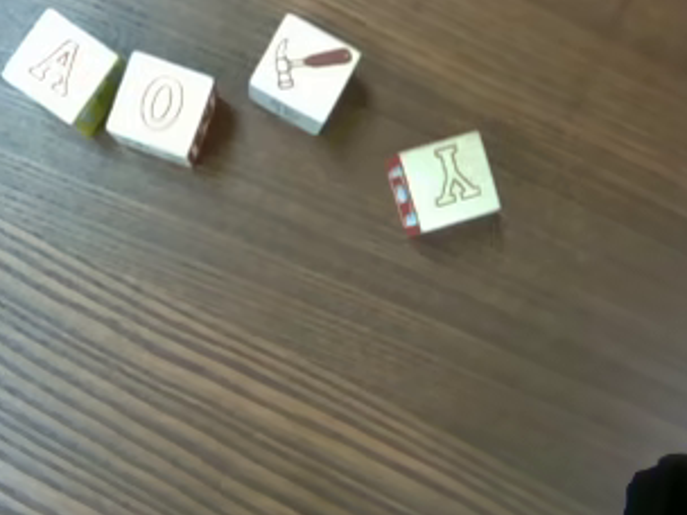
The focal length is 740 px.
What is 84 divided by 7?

12

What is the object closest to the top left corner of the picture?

It is a block with the letter A on its top face.

From the viewpoint of this shot, is pixel 557,315 under 5 inches away?

No.

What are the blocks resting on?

A brown wood-grain surface.

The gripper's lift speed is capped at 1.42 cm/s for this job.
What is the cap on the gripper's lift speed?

1.42 cm/s

i need the depth for the cube at 62,68
(in inches)

9.7 inches.

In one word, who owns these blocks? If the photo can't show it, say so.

Unknown

